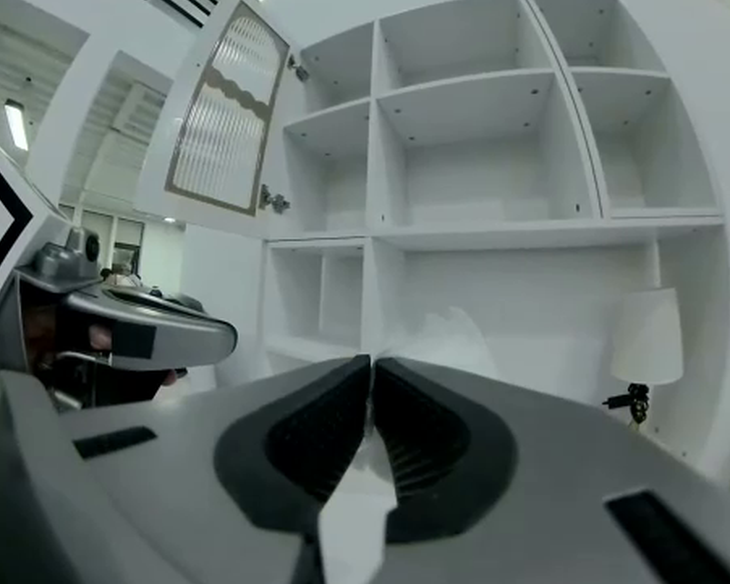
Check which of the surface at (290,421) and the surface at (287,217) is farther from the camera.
That would be the surface at (287,217).
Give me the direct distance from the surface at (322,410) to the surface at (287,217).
I get 0.635 m.
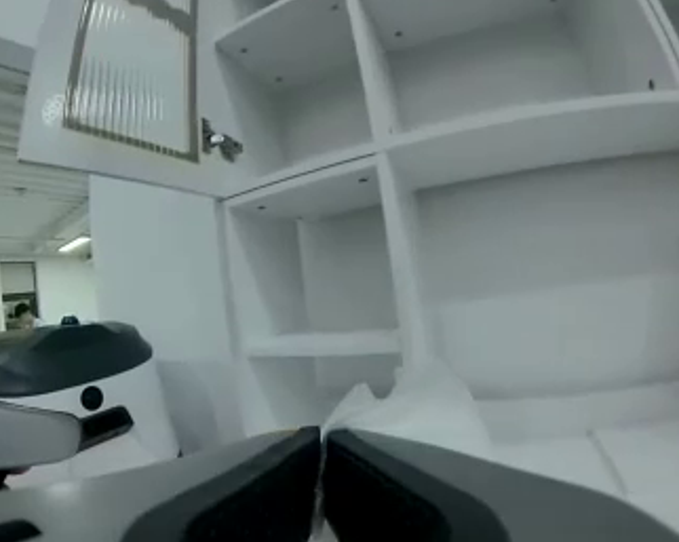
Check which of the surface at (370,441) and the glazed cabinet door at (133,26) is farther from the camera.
That would be the glazed cabinet door at (133,26).
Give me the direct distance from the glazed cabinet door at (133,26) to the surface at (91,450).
I get 0.833 m.
